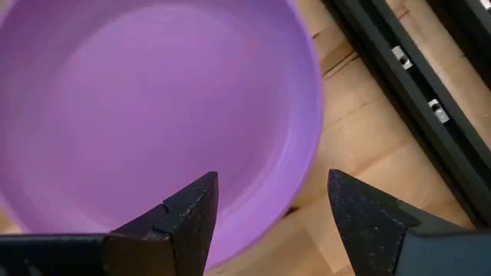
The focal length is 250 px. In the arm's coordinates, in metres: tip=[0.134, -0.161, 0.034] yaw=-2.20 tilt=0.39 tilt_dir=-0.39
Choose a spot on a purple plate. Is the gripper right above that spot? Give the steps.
Purple plate: pixel (153, 115)
Where the gripper would land: (274, 169)
Offset right in the picture ≈ -0.080 m
Offset up in the picture ≈ 0.035 m
Picture right, in the arm's axes = (cos(yaw), sin(yaw)) = (cos(-2.20), sin(-2.20)) = (-0.589, -0.808)
Picture up, in the arm's axes = (-sin(yaw), cos(yaw)) = (0.808, -0.589)
Move = offset right × picture right + offset up × picture up = -0.080 × (-0.589, -0.808) + 0.035 × (0.808, -0.589) = (0.075, 0.044) m
New position = tip + move = (0.134, -0.161) + (0.075, 0.044) = (0.209, -0.117) m
Distance to move = √(0.075² + 0.044²) = 0.087 m
Lined up (within 0.02 m)? 0.087 ≥ 0.02, so no
